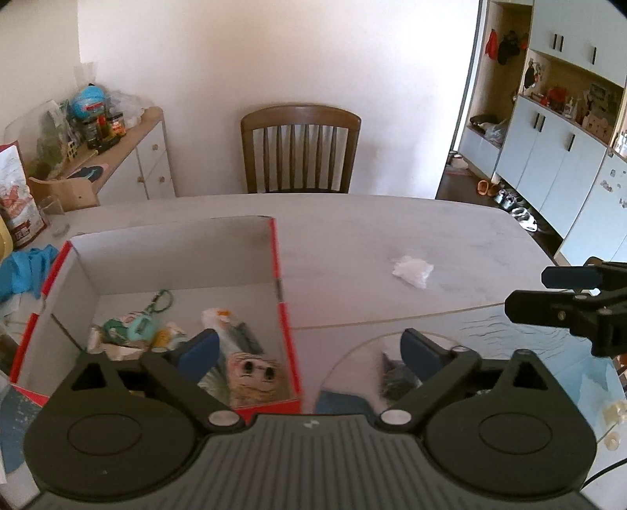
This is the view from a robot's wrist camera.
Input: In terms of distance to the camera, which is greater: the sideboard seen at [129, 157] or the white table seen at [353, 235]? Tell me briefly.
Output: The sideboard, by depth.
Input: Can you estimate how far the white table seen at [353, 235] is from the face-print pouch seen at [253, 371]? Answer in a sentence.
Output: They're about 12.2 inches apart.
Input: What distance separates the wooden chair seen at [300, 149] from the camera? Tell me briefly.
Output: Looks like 43.5 inches.
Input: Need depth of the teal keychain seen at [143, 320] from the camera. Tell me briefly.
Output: Estimated at 10.8 inches.
